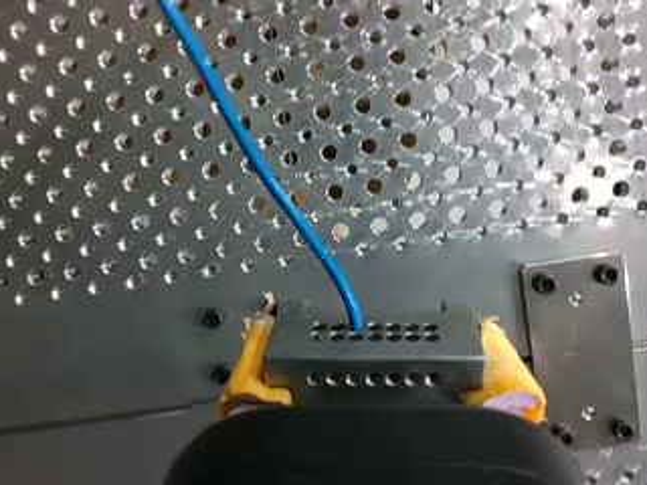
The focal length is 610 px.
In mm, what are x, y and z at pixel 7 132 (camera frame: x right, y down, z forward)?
(-158, -55, 319)

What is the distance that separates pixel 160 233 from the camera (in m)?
0.32

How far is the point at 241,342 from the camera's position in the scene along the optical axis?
321 mm

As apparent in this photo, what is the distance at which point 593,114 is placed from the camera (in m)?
0.29

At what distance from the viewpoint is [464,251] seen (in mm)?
304

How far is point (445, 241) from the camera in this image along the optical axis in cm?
30.5

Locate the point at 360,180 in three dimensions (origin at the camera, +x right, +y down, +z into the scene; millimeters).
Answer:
(19, -31, 305)

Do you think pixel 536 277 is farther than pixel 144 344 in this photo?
No

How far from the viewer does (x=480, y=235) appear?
304 millimetres

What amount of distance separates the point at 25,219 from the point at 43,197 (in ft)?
0.05

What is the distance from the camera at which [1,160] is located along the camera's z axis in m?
0.32

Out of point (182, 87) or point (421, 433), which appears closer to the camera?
point (421, 433)

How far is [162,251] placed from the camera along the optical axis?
31.9 centimetres

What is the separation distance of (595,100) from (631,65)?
0.02m

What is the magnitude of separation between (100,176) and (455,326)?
0.807 ft

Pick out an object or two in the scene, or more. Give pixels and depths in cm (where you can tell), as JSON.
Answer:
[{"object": "black connector", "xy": [373, 344], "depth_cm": 11.6}, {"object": "bench", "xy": [85, 122], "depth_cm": 31.4}, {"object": "blue cable", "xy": [265, 172]}]

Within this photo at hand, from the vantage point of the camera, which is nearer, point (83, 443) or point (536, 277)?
point (536, 277)

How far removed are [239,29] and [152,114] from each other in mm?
60
